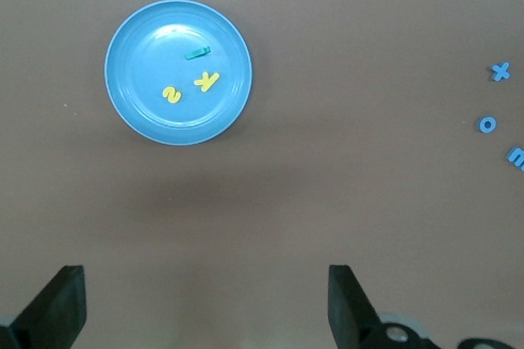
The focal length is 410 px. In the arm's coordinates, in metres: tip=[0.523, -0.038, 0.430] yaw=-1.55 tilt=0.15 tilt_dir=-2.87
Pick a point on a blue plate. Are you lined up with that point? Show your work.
Blue plate: pixel (178, 57)
Spot straight below the gripper: (215, 91)
Offset right in the image ≈ -0.049 m
Offset up in the image ≈ 0.048 m
Image right, in the arm's axes = (cos(yaw), sin(yaw)) = (cos(-1.55), sin(-1.55)) = (0.021, -1.000)
Image up, in the arm's axes = (-sin(yaw), cos(yaw)) = (1.000, 0.021)
Move = offset right · image right + offset up · image up = -0.049 · (0.021, -1.000) + 0.048 · (1.000, 0.021) = (0.047, 0.050) m
Target = tip + move = (0.523, -0.038) + (0.047, 0.050) = (0.570, 0.012) m
Length of the move = √(0.047² + 0.050²) = 0.069 m
Lined up (within 0.02 m)? 0.069 ≥ 0.02, so no
